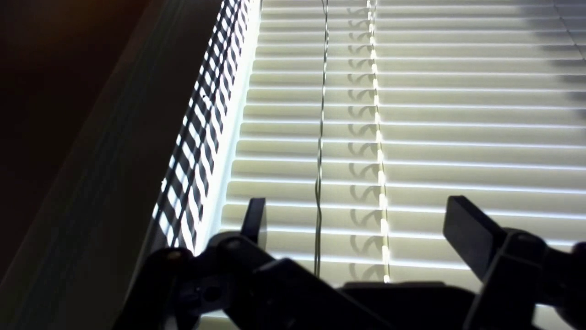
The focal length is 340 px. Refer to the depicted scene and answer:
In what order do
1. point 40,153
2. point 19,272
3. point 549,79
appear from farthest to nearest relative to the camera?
point 549,79 > point 40,153 > point 19,272

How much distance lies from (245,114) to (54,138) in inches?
6.38

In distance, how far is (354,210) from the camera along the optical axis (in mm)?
267

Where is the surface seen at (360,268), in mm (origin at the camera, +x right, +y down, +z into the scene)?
(48, 74, 243)

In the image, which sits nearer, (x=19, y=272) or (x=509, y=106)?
(x=19, y=272)

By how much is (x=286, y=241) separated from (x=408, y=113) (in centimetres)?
16.6

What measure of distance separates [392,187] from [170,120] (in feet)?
0.638

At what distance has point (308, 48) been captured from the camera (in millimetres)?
377

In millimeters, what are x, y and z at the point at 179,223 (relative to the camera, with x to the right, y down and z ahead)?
(-83, 42, 243)

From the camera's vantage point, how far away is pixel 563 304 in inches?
4.48

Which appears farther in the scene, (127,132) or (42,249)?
(127,132)

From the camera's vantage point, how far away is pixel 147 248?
22.7 centimetres

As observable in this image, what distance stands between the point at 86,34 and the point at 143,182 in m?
0.211

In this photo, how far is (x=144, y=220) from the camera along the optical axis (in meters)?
0.237

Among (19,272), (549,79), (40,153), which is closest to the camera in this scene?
(19,272)

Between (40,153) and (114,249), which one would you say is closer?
(114,249)

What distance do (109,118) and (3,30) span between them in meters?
0.214

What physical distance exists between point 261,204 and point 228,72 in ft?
0.760

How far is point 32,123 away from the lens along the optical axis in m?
0.289

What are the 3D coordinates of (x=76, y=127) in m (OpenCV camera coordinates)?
(-0.184, -0.033, 0.283)

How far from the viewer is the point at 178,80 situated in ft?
1.022

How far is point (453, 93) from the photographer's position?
1.061ft

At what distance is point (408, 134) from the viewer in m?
0.302
